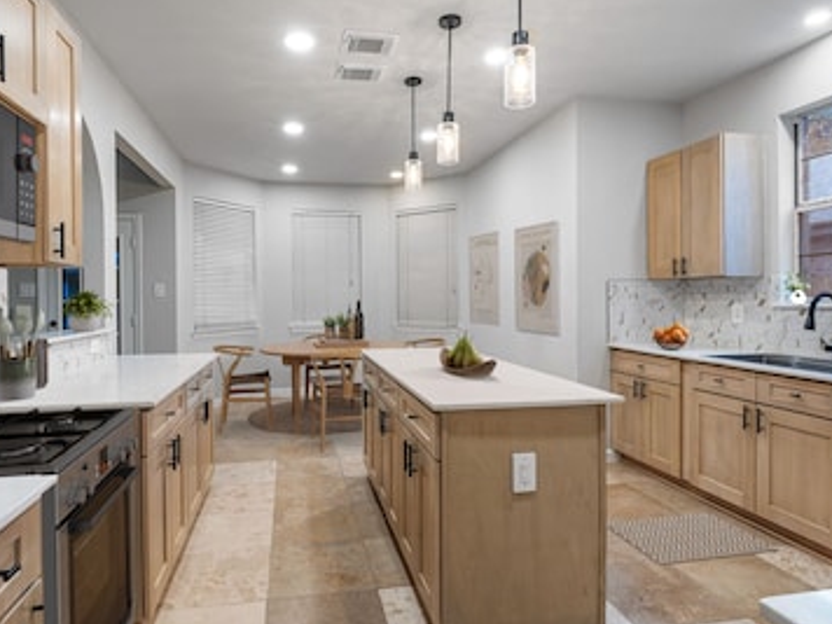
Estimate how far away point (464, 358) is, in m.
2.619
